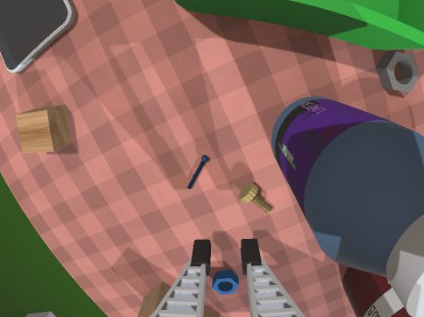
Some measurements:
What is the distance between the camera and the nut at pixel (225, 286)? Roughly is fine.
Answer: 0.21 meters
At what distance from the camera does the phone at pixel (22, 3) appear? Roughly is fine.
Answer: 0.14 meters
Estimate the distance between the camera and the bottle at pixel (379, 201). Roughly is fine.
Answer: 0.06 meters
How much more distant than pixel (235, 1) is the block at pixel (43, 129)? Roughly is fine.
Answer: 0.04 meters
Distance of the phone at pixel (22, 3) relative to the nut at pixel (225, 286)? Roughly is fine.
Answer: 0.27 meters
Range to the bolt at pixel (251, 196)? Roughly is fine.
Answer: 0.17 meters
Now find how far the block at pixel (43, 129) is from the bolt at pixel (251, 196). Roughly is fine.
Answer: 0.14 meters
